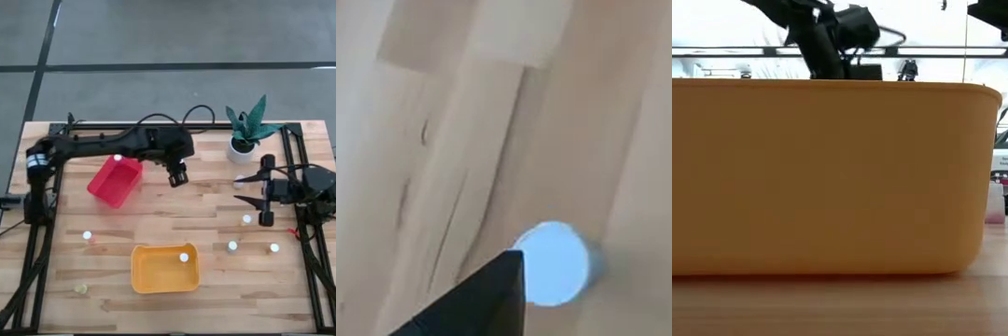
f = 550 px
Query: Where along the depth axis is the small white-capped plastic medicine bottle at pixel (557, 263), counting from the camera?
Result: 171 mm.
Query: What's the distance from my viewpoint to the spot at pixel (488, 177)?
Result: About 247 mm from the camera.
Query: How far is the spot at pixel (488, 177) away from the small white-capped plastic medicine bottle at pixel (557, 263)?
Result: approx 84 mm
